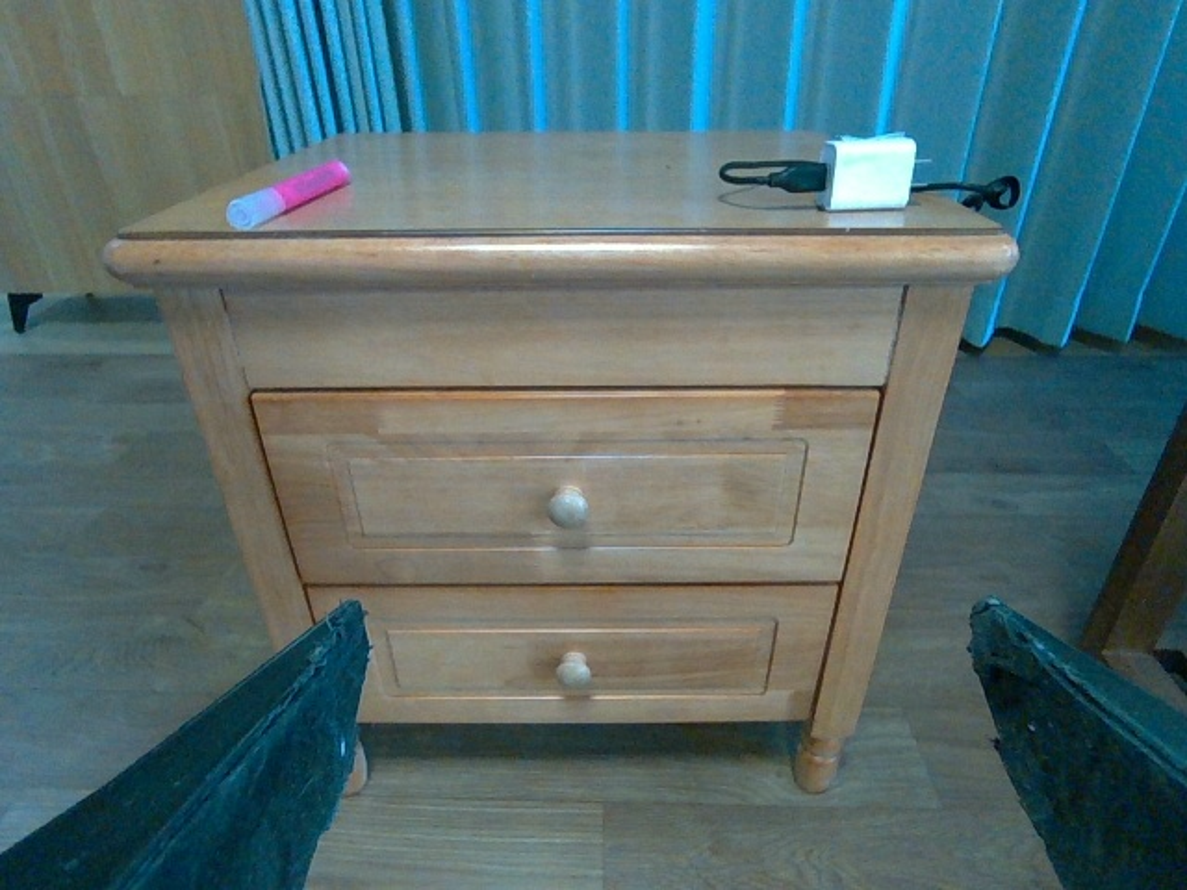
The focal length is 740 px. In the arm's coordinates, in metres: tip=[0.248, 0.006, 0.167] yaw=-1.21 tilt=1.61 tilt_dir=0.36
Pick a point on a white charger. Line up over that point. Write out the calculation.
White charger: at (867, 171)
Spot straight below the gripper: below the image
Error right in the image ≈ 0.147 m
Error up in the image ≈ 0.364 m
Image right, in the arm's axes = (cos(yaw), sin(yaw)) = (cos(-1.21), sin(-1.21)) = (0.353, -0.936)
Image up, in the arm's axes = (-sin(yaw), cos(yaw)) = (0.936, 0.353)
Move = error right × image right + error up × image up = 0.147 × (0.353, -0.936) + 0.364 × (0.936, 0.353) = (0.393, -0.009) m
Goal = tip + move = (0.248, 0.006) + (0.393, -0.009) = (0.641, -0.003) m
Distance to move = √(0.393² + (-0.009)²) = 0.393 m
Lined up before the move (within 0.02 m)? 0.393 ≥ 0.02, so no
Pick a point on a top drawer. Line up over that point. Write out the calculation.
Top drawer: at (429, 484)
Spot straight below the gripper: below the image
Error right in the image ≈ -0.117 m
Error up in the image ≈ 0.327 m
Image right, in the arm's axes = (cos(yaw), sin(yaw)) = (cos(-1.21), sin(-1.21)) = (0.353, -0.936)
Image up, in the arm's axes = (-sin(yaw), cos(yaw)) = (0.936, 0.353)
Move = error right × image right + error up × image up = -0.117 × (0.353, -0.936) + 0.327 × (0.936, 0.353) = (0.265, 0.225) m
Goal = tip + move = (0.248, 0.006) + (0.265, 0.225) = (0.513, 0.231) m
Distance to move = √(0.265² + 0.225²) = 0.348 m
Lined up before the move (within 0.02 m)? 0.348 ≥ 0.02, so no
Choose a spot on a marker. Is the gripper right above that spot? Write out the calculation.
Marker: at (288, 195)
Spot straight below the gripper: below the image
Error right in the image ≈ -0.184 m
Error up in the image ≈ 0.363 m
Image right, in the arm's axes = (cos(yaw), sin(yaw)) = (cos(-1.21), sin(-1.21)) = (0.353, -0.936)
Image up, in the arm's axes = (-sin(yaw), cos(yaw)) = (0.936, 0.353)
Move = error right × image right + error up × image up = -0.184 × (0.353, -0.936) + 0.363 × (0.936, 0.353) = (0.275, 0.300) m
Goal = tip + move = (0.248, 0.006) + (0.275, 0.300) = (0.523, 0.306) m
Distance to move = √(0.275² + 0.300²) = 0.407 m
Lined up (within 0.02 m)? 0.407 ≥ 0.02, so no
